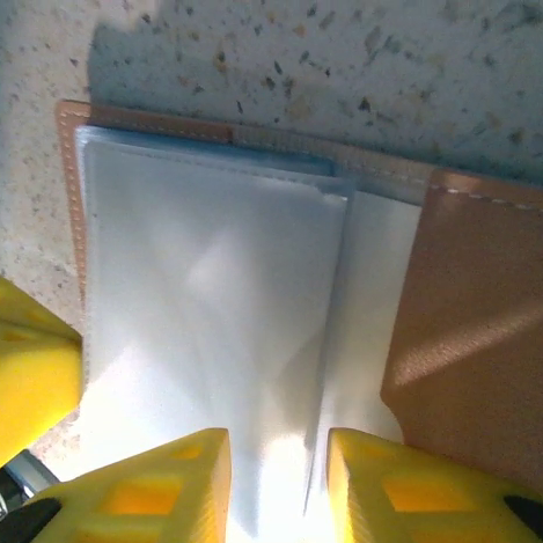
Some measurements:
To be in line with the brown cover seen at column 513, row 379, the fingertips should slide 4 centimeters to the right.
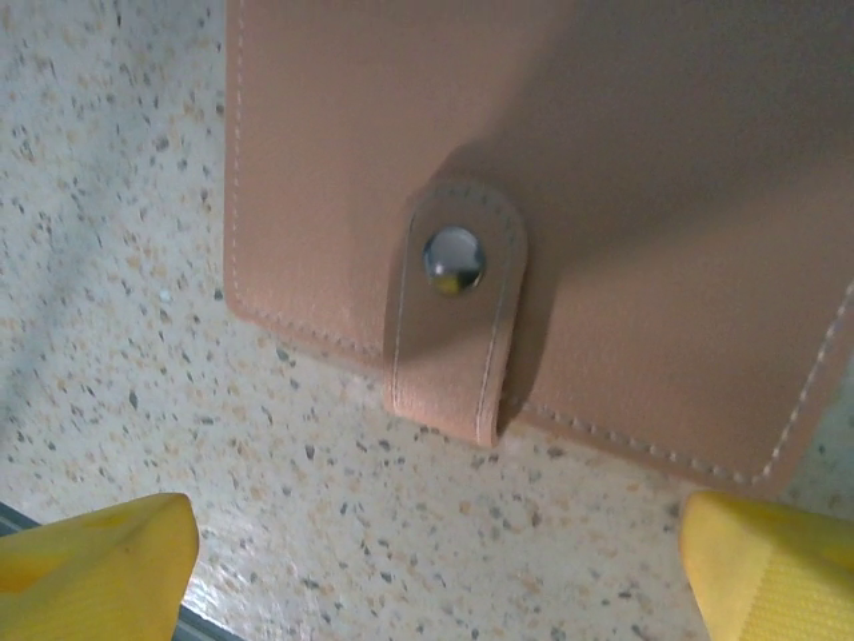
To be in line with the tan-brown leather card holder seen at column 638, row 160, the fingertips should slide 3 centimeters to the right.
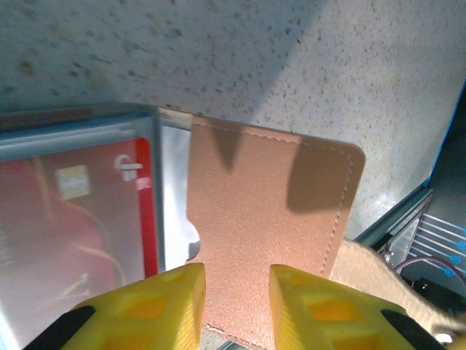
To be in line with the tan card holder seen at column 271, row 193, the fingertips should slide 1 centimeter to the right.
